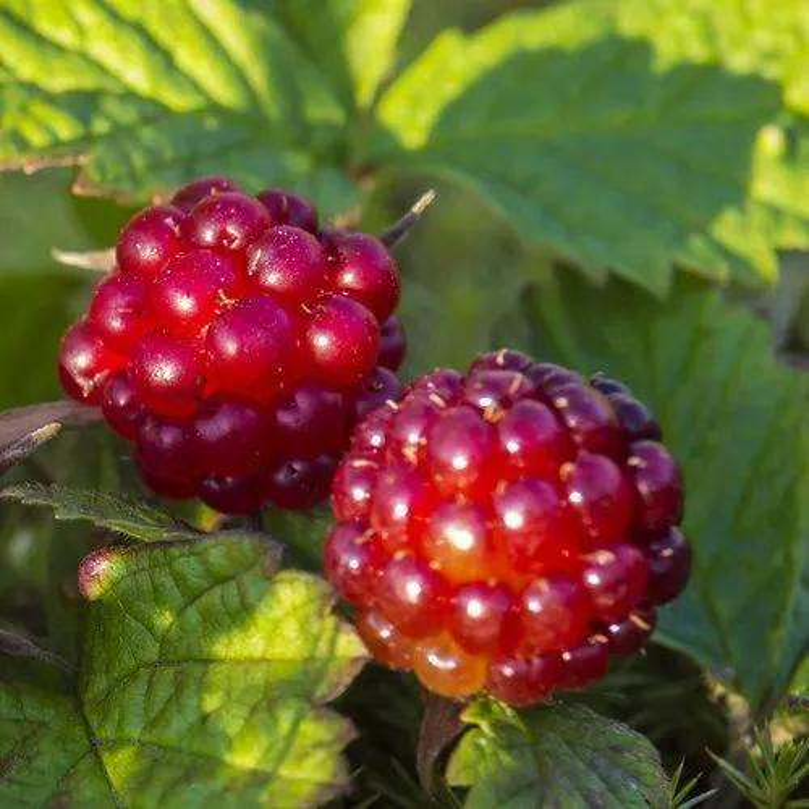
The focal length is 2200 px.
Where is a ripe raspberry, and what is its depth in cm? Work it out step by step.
Pixel: (507, 528)
Edges: (326, 563), (681, 495)
Apparent span = sqrt((681 - 326)**2 + (563 - 495)**2) = 361 px
Physical span ~ 1.4 cm
Depth = focal length * physical span / apparent span = 2200 * 1.4 / 361 = 8.5 cm
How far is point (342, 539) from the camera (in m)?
0.087
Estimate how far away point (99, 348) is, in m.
0.095
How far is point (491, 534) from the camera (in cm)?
8.4
